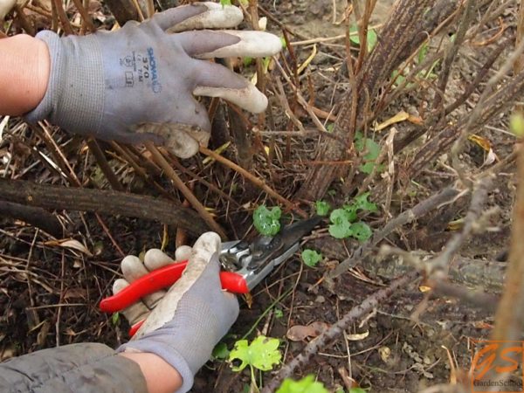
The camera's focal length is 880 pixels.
The surface at (13,57) appears at a camera distance of 26.4 inches.
Of the red shear handle at (162,283) and the glove cuff at (72,84), the one farther from the camera is the red shear handle.
The metal shear blade at (265,251) sits 30.6 inches from the camera.
Seen from the camera, the pruning shears at (232,263) lies at a depth of 31.4 inches.
Seen from the camera, the surface at (416,293) lies at a depth of 28.9 inches.
Looking through the camera, the surface at (296,237) is about 30.7 inches away.
From the viewpoint of this photo, the surface at (255,310) is 32.3 inches away.
The actual distance between the metal shear blade at (265,251) and the red shear handle at (162,283) is close to 4.6 inches.
